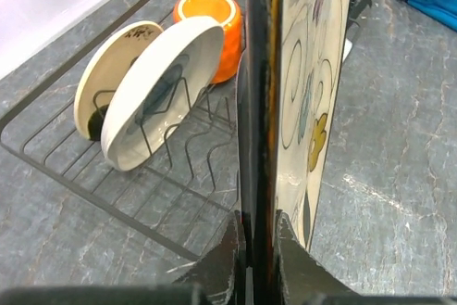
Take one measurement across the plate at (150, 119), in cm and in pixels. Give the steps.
True span ≈ 16.5 cm
Edges: (107, 161), (211, 18)
Span in pixels = √((211 - 107)² + (161 - 18)²) = 177 px
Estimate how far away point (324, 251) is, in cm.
41.6
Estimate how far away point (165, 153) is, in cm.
46.6
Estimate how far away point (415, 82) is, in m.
0.55
